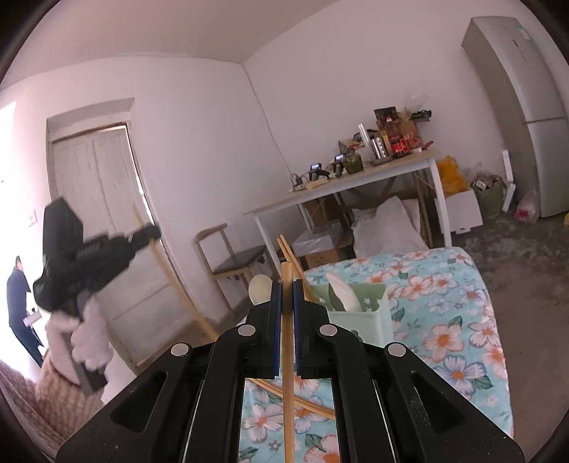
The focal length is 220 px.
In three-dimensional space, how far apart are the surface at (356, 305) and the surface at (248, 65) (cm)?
That's roughly 328 cm.
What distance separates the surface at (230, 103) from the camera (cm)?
Roughly 216 cm from the viewpoint.
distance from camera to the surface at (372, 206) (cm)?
It's 176 cm away.
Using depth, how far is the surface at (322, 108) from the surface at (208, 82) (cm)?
It's about 136 cm.
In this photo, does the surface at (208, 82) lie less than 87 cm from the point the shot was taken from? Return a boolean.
False
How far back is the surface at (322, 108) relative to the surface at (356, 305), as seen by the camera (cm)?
The gap is 185 cm.
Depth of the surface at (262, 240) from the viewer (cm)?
I'd say 214 cm.
